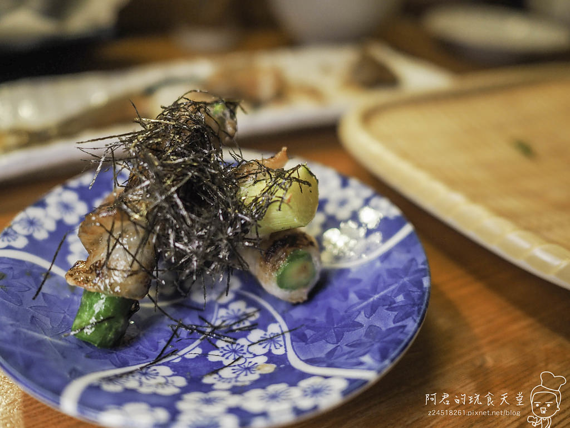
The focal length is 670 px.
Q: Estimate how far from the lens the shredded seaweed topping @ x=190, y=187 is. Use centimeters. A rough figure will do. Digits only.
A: 23
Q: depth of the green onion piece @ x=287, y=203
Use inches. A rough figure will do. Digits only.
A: 9
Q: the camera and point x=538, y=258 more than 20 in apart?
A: no
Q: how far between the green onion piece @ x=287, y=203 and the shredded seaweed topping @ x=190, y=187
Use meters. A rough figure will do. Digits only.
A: 0.03
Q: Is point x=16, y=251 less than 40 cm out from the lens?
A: yes
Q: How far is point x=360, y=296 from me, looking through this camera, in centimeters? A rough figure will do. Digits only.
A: 24
